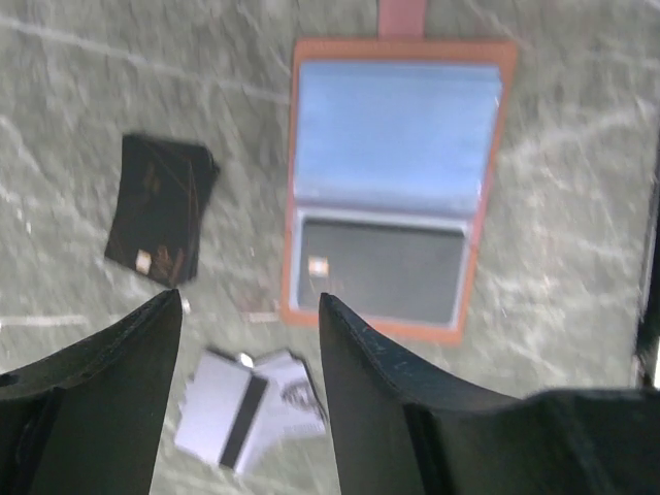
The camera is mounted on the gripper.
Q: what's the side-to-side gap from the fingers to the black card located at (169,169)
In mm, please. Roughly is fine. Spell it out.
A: fifty-two millimetres to the left
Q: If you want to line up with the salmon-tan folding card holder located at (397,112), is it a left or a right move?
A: right
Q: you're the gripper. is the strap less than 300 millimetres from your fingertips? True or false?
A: true
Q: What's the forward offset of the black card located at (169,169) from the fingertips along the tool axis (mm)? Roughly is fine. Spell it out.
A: one hundred twenty-one millimetres
